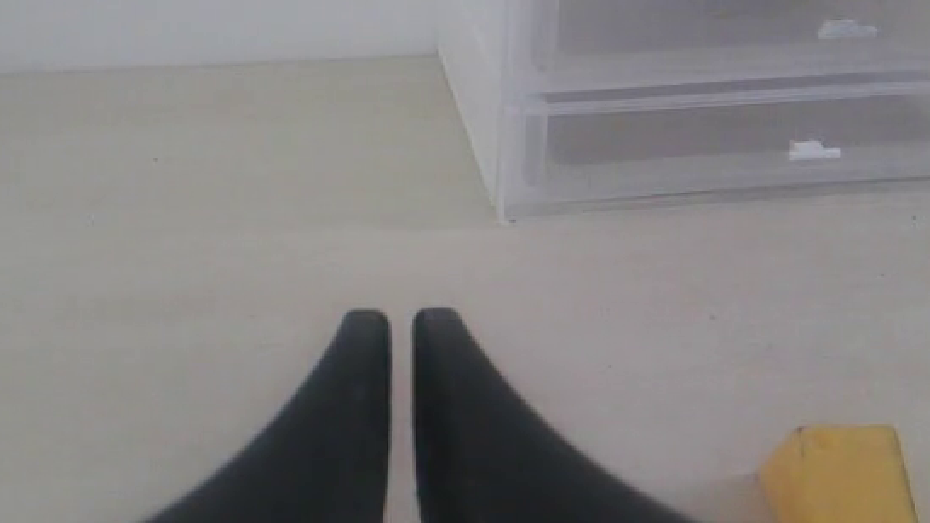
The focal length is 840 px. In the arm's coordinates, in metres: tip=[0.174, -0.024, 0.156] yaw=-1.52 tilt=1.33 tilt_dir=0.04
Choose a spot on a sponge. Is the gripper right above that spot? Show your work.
Sponge: at (850, 522)
Where the gripper would land: below the image
Offset right in the image ≈ 0.148 m
Offset up in the image ≈ 0.086 m
Image right, in the arm's axes = (cos(yaw), sin(yaw)) = (cos(-1.52), sin(-1.52)) = (0.051, -0.999)
Image up, in the arm's axes = (-sin(yaw), cos(yaw)) = (0.999, 0.051)
Move = offset right · image right + offset up · image up = 0.148 · (0.051, -0.999) + 0.086 · (0.999, 0.051) = (0.093, -0.143) m
Goal = tip + move = (0.174, -0.024) + (0.093, -0.143) = (0.267, -0.167) m
Distance to move = √(0.093² + (-0.143)²) = 0.171 m
Lined up (within 0.02 m)? 0.171 ≥ 0.02, so no
